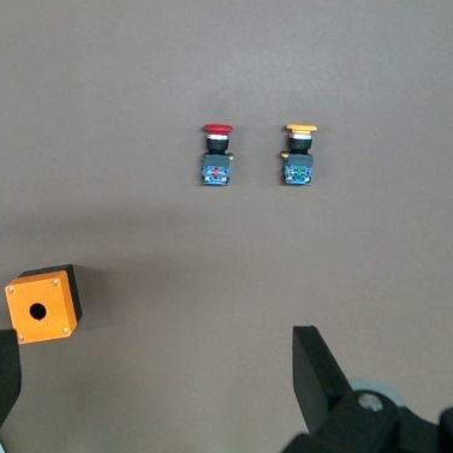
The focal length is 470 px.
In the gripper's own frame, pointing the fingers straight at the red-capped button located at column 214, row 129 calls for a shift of 5.0 centimetres right and 5.7 centimetres up.
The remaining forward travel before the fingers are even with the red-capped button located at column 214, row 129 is 43.9 centimetres.
